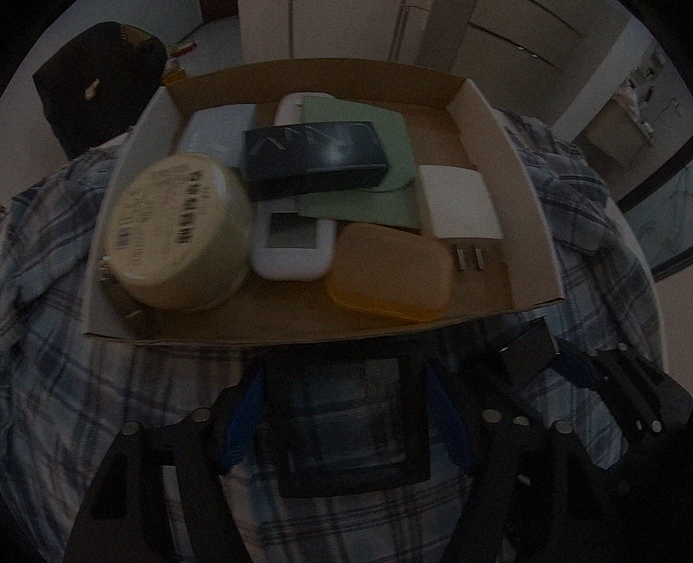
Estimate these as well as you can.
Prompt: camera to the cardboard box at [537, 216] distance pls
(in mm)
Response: 119 mm

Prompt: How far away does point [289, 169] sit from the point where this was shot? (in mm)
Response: 105 mm

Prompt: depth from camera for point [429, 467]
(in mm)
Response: 103 mm

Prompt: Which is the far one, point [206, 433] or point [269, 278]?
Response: point [269, 278]

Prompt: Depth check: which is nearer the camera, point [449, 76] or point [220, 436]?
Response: point [220, 436]

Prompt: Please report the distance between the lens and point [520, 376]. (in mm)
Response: 101 mm

